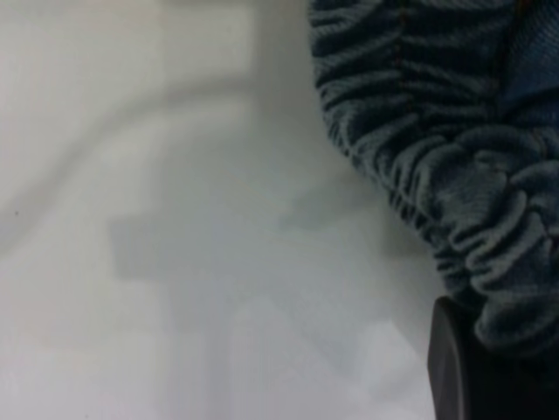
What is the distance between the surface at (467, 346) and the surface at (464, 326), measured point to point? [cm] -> approx 0.7 cm
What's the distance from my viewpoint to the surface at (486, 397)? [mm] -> Roughly 88 mm.
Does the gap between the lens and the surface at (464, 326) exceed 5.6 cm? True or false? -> True.
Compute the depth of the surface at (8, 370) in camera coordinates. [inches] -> That's 6.2 in.
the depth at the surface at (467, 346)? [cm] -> Looks like 10.5 cm.
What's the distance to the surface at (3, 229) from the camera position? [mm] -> Roughly 148 mm.
